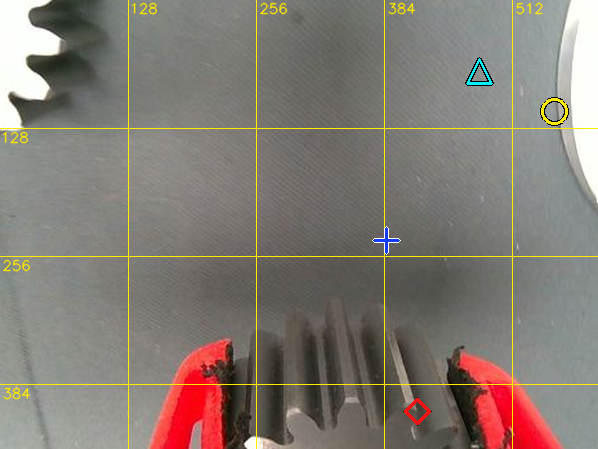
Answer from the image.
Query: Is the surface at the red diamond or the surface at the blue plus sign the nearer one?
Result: surface at the red diamond
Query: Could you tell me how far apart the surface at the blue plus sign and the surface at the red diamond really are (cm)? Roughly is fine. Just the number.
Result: 8
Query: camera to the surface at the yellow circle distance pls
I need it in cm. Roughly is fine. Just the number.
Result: 14
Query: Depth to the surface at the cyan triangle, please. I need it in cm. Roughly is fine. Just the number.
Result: 13
